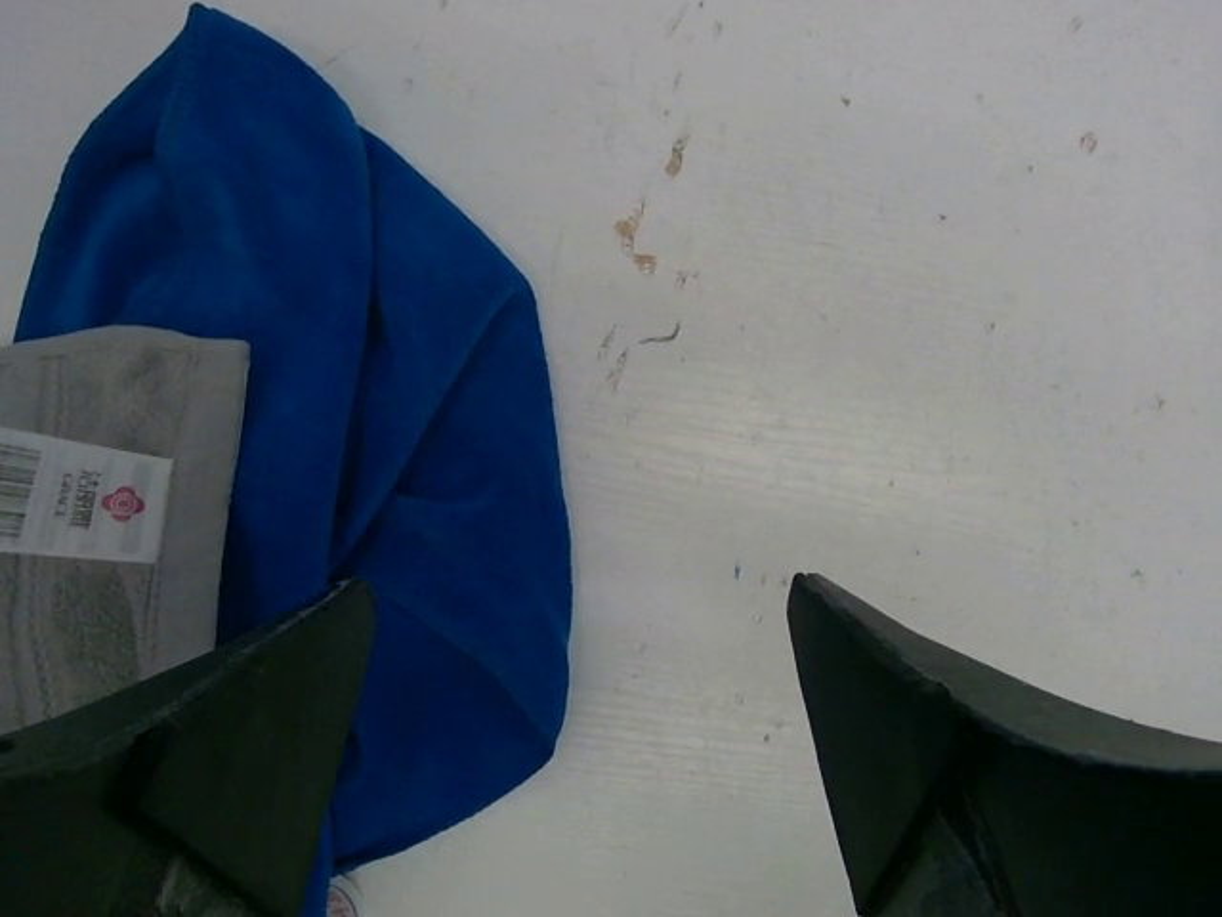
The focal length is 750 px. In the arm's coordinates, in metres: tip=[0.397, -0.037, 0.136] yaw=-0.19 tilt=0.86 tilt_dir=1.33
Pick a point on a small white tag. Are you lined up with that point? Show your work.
Small white tag: at (73, 497)
Where the gripper would land if it went straight down: (578, 539)
Gap right in the picture ≈ -0.130 m
Gap up in the picture ≈ 0.017 m
Picture right, in the arm's axes = (cos(yaw), sin(yaw)) = (cos(-0.19), sin(-0.19)) = (0.982, -0.189)
Picture up, in the arm's axes = (-sin(yaw), cos(yaw)) = (0.189, 0.982)
Move = gap right · picture right + gap up · picture up = -0.130 · (0.982, -0.189) + 0.017 · (0.189, 0.982) = (-0.124, 0.041) m
New position = tip + move = (0.397, -0.037) + (-0.124, 0.041) = (0.273, 0.004) m
Distance to move = √((-0.124)² + 0.041²) = 0.131 m
Lined up (within 0.02 m)? 0.131 ≥ 0.02, so no
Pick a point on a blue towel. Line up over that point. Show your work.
Blue towel: at (226, 209)
Where the gripper would land if it went straight down: (578, 539)
Gap right in the picture ≈ -0.110 m
Gap up in the picture ≈ 0.106 m
Picture right, in the arm's axes = (cos(yaw), sin(yaw)) = (cos(-0.19), sin(-0.19)) = (0.982, -0.189)
Picture up, in the arm's axes = (-sin(yaw), cos(yaw)) = (0.189, 0.982)
Move = gap right · picture right + gap up · picture up = -0.110 · (0.982, -0.189) + 0.106 · (0.189, 0.982) = (-0.088, 0.125) m
New position = tip + move = (0.397, -0.037) + (-0.088, 0.125) = (0.309, 0.088) m
Distance to move = √((-0.088)² + 0.125²) = 0.153 m
Already lined up (within 0.02 m)? 0.153 ≥ 0.02, so no
